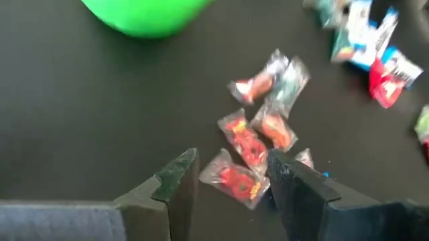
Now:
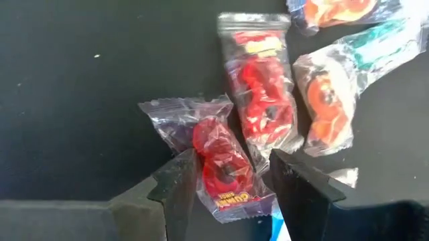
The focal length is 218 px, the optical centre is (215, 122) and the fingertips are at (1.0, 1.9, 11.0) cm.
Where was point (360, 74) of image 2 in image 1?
[284, 106]
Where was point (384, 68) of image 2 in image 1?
[292, 99]
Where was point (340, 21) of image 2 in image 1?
[261, 94]
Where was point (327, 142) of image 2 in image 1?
[284, 145]
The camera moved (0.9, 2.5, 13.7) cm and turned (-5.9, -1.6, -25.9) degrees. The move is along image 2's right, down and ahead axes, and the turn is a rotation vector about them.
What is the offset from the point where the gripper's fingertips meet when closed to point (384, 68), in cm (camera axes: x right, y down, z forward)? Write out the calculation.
Match in image 1: (292, 99)
Lens distortion: small
With the camera's turn undone = (292, 99) rotated by (5.9, 1.6, 25.9) degrees = (307, 115)
Disparity in x = 307 - 384 = -77 px
Pixels from centre = 307 - 215 = 92 px
Depth = (focal length * move right - pixels from centre * move ahead) / disparity = (218 * 0.9 - 92 * 13.7) / (-77) = (196.2 - 1260.4) / (-77) = -1064.2 / (-77) = 13.8 cm
Right of the camera = (x - centre x) * depth / focal length = (384 - 215) * 13.8 / 218 = 10.7 cm
Down from the camera = (y - centre y) * depth / focal length = (68 - 122) * 13.8 / 218 = -3.4 cm
From the fingertips = (right, down, depth) - fingertips = (10.7, -3.4, 13.8) - (1.0, 1.9, 11.0) = (9.7, -5.3, 2.8) cm
Between the fingers? no
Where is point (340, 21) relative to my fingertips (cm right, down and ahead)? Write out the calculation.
Match in image 1: (261, 94)
Lens distortion: small
With the camera's turn undone = (261, 94) rotated by (5.9, 1.6, 25.9) degrees = (281, 96)
Disparity in y = 96 - 21 = 75 px
Pixels from centre = 96 - 122 = -26 px
Depth = (focal length * move down - pixels from centre * move ahead) / disparity = (218 * 2.5 - (-26) * 13.7) / 75 = (545 - (-356.2)) / 75 = 901.2 / 75 = 12.0 cm
Right of the camera = (x - centre x) * depth / focal length = (340 - 215) * 12.0 / 218 = 6.9 cm
Down from the camera = (y - centre y) * depth / focal length = (21 - 122) * 12.0 / 218 = -5.6 cm
From the fingertips = (right, down, depth) - fingertips = (6.9, -5.6, 12.0) - (1.0, 1.9, 11.0) = (5.9, -7.5, 1.0) cm
Between the fingers? no
